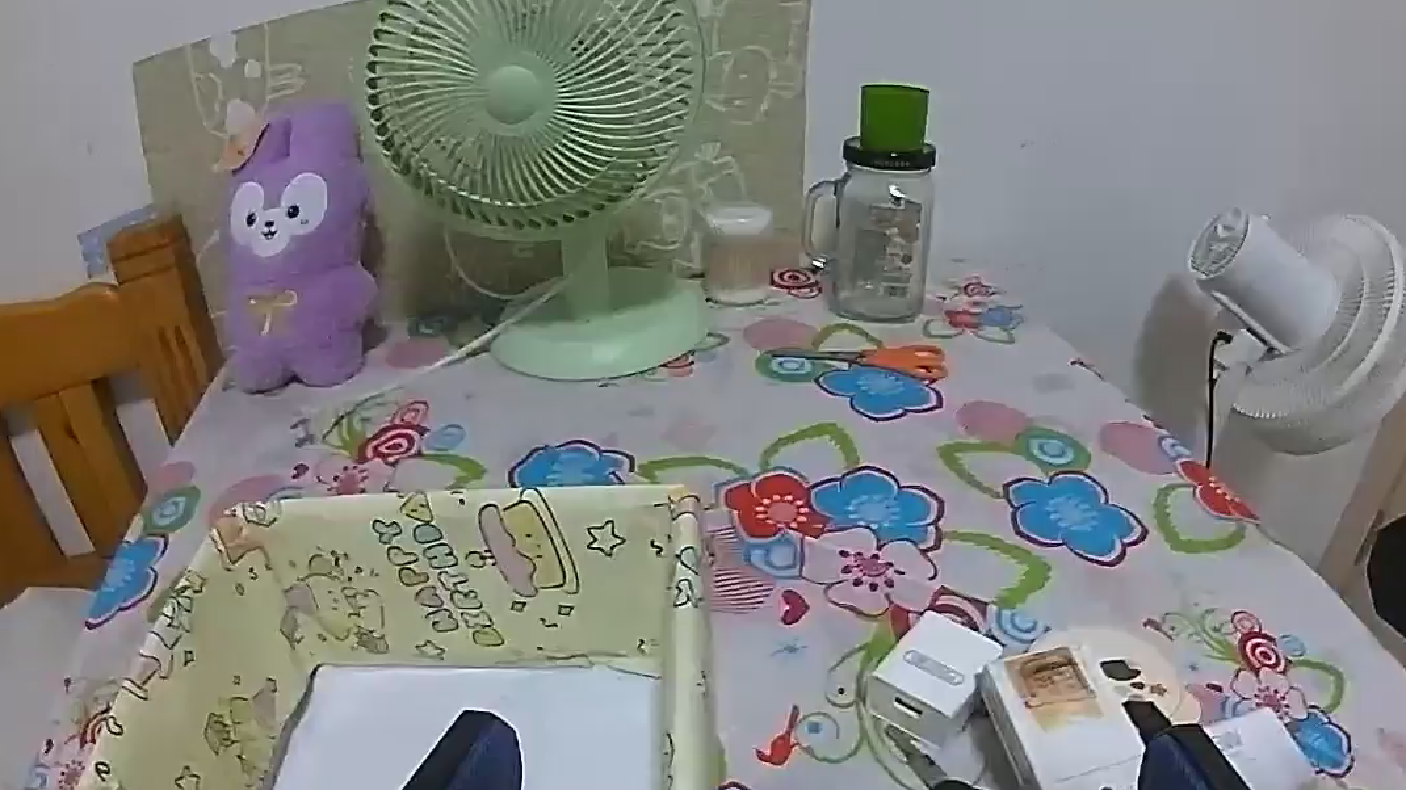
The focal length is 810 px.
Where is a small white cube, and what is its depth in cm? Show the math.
Position in the image: (920, 689)
Opposite edges: (902, 728), (957, 623)
Span in pixels = sqrt((957 - 902)**2 + (728 - 623)**2) = 119 px
Real span ~ 5.0 cm
Depth = focal length * real span / span in pixels = 810 * 5.0 / 119 = 34.0 cm
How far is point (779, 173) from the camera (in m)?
0.688
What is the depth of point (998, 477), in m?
0.472
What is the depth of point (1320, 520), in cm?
129.2
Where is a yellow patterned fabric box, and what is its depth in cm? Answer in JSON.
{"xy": [293, 588], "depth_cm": 28.2}
